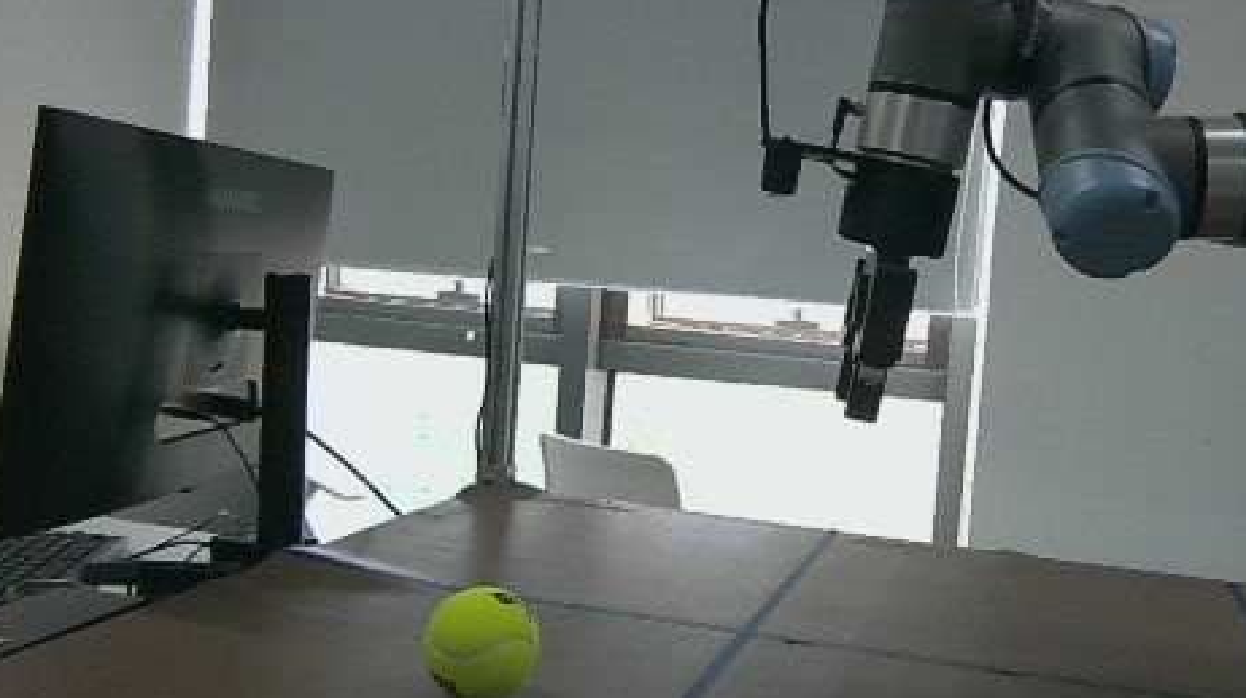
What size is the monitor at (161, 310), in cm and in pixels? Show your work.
True size ≈ 31.5 cm
Edge pixels: (144, 503), (177, 135)
Size in pixels = √((177 − 144)² + (503 − 135)²) = 369 px
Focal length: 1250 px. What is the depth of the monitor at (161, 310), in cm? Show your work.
Distance from the camera = focal length × true size ÷ size in pixels = 1250 × 31.5 ÷ 369 = 106.7 cm
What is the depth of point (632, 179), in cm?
273.0
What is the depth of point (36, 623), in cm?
93.3
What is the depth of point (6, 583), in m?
1.177
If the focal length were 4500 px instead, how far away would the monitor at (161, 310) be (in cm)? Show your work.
Distance from the camera = focal length × true size ÷ size in pixels = 4500 × 31.5 ÷ 369 = 384.1 cm
